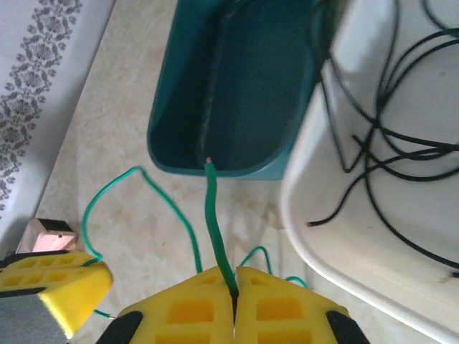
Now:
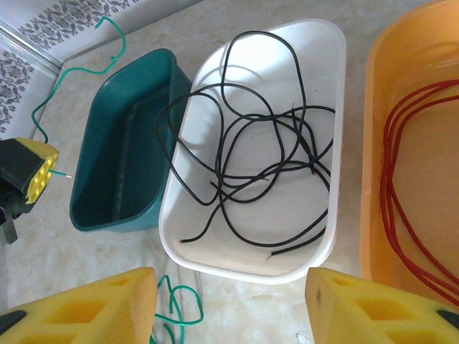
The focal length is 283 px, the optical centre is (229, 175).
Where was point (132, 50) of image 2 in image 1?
out of view
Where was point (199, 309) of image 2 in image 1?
hidden
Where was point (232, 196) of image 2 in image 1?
[388, 164]
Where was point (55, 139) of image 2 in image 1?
[127, 39]
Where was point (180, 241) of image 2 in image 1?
[308, 223]
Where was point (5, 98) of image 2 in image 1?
out of view
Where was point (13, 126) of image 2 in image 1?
[84, 17]
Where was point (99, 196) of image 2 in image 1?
[182, 122]
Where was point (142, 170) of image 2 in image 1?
[239, 95]
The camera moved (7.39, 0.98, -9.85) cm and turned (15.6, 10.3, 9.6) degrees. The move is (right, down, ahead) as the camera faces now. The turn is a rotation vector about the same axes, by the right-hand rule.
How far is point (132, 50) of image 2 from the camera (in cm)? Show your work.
Same point in image 1: out of view, so can't triangulate
Estimated depth: about 56.4 cm
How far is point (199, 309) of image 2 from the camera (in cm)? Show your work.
Same point in image 1: hidden, so can't triangulate
Estimated depth: about 28.9 cm
